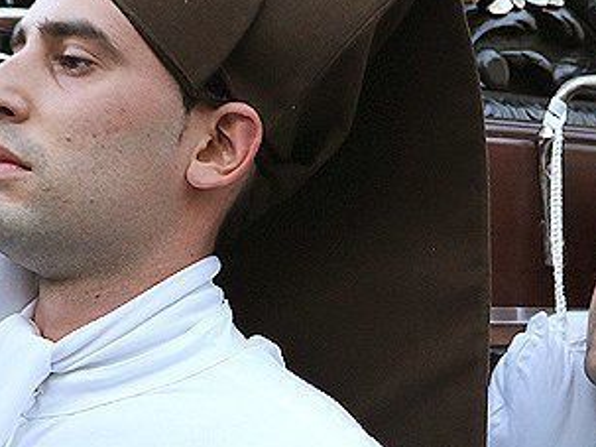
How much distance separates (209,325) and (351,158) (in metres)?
0.24

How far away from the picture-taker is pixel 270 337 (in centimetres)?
180

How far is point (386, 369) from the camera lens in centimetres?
176

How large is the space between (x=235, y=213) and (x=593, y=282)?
67cm

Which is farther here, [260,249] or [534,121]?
[534,121]

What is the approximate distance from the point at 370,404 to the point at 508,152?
0.42 m

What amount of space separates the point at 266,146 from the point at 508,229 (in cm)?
47

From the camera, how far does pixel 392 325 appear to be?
5.75ft

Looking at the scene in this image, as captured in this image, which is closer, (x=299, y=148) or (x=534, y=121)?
(x=299, y=148)

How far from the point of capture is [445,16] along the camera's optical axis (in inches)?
68.6

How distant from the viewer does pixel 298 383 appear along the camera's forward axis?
5.34ft

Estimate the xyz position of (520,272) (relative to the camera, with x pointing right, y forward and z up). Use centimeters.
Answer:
(24, 214, -5)

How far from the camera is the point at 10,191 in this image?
1.54 m

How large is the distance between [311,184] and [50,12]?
12.1 inches

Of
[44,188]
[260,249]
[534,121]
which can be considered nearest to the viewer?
[44,188]

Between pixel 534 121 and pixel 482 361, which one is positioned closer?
pixel 482 361

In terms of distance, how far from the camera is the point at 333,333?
1.77 meters

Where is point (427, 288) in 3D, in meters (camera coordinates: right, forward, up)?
(0.11, 1.75, -0.06)

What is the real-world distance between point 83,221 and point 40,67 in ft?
0.42

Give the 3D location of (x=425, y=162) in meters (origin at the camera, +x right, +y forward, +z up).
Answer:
(0.11, 1.76, 0.05)

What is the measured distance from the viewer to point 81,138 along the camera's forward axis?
1585 millimetres

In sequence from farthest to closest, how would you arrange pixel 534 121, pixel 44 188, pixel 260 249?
1. pixel 534 121
2. pixel 260 249
3. pixel 44 188

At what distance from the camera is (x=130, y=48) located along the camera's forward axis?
1.63 meters
